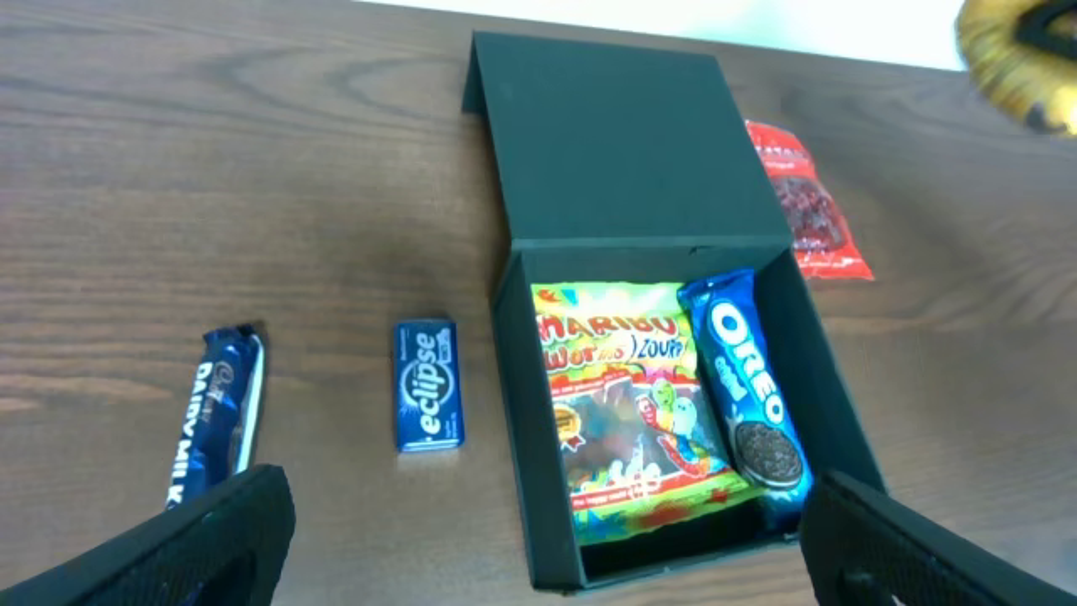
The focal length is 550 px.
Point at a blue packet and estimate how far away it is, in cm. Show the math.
Location: (716, 297)
Endpoints: (719, 410), (779, 392)
Apparent span = √((779 − 719)² + (410 − 392)²) = 63 px
Actual span ≈ 4.0 cm
Depth = focal length × actual span / apparent span = 550 × 4.0 / 63 = 34.9 cm
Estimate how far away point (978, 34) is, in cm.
32.9
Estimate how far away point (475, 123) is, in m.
0.45
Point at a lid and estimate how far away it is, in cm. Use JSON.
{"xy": [630, 169], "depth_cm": 36.2}
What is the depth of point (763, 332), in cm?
39.7
